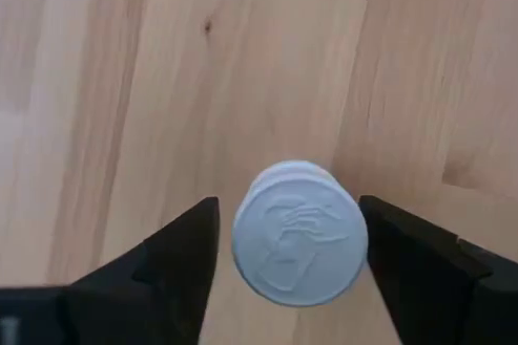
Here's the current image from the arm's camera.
Let me know the depth of the white-capped bottle located at (298, 233). I need it in mm. Its depth is about 84 mm.
